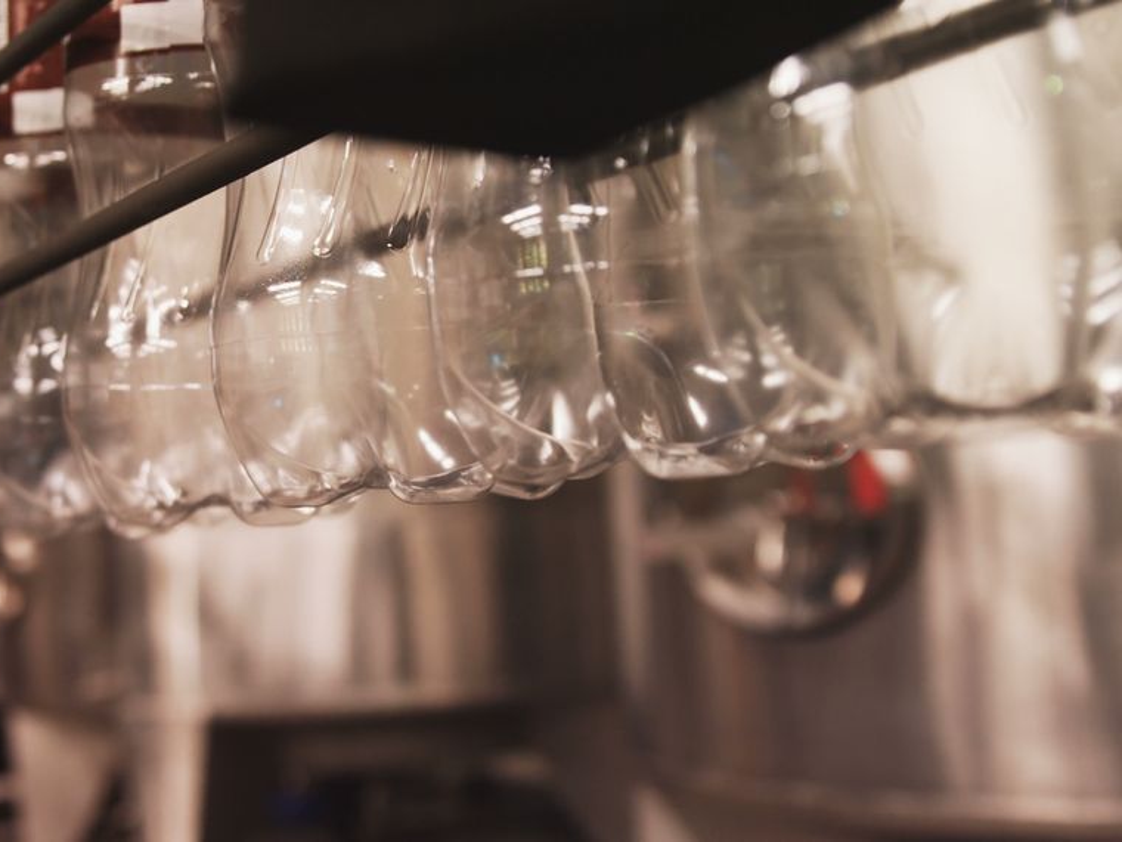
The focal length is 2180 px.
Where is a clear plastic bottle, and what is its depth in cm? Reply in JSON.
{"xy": [749, 284], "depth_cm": 82.2}
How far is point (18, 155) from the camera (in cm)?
97.6
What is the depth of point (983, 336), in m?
0.870
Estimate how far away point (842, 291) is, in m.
0.838
